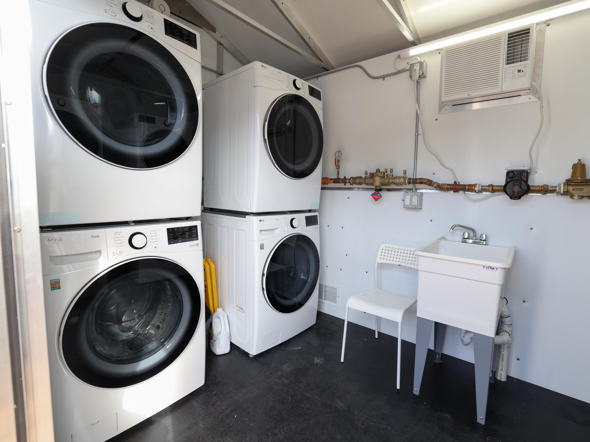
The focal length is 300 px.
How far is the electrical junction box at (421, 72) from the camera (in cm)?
210.9
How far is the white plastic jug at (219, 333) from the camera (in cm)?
210.0
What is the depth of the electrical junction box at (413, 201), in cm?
221.1
